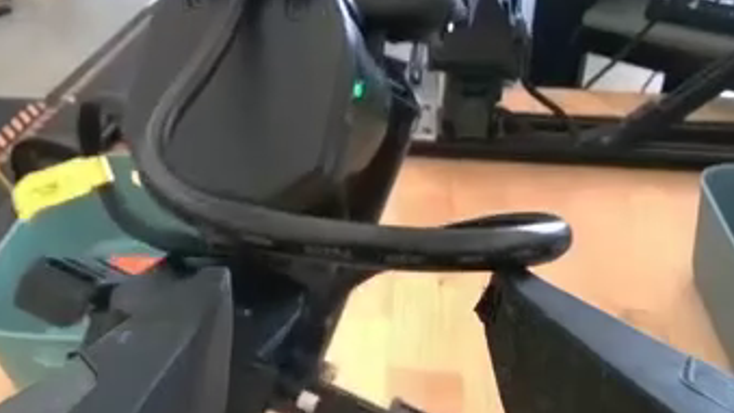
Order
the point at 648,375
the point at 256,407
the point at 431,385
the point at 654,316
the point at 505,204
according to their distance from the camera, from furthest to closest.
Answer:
the point at 505,204 > the point at 654,316 > the point at 431,385 > the point at 256,407 > the point at 648,375

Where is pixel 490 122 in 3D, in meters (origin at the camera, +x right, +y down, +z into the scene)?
(0.119, -0.083, 0.703)

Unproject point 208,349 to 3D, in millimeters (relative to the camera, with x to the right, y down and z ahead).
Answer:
(-20, 18, 87)

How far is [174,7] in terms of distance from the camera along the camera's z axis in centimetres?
18.6

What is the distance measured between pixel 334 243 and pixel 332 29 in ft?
0.269

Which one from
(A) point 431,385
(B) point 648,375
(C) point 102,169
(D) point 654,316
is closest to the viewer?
(B) point 648,375

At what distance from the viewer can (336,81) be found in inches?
6.83

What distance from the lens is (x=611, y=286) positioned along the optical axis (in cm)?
54.6

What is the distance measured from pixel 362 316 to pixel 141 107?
0.350 meters

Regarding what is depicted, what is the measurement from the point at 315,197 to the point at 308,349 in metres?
0.063

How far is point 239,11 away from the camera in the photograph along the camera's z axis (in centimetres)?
17.9

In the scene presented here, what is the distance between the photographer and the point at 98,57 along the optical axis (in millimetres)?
3196

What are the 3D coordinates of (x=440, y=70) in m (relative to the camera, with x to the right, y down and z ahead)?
(0.071, -0.137, 0.710)

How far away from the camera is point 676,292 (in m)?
0.544

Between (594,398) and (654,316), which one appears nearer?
(594,398)

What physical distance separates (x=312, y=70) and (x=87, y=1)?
166.19 inches

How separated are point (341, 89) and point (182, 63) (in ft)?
0.144

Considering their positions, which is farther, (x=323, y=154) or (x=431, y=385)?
(x=431, y=385)

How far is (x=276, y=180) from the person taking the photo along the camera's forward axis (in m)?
0.173

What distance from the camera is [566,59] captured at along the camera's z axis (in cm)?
93.7

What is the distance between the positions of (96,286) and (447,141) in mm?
485

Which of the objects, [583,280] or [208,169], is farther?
[583,280]

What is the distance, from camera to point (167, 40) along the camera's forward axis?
0.184 meters
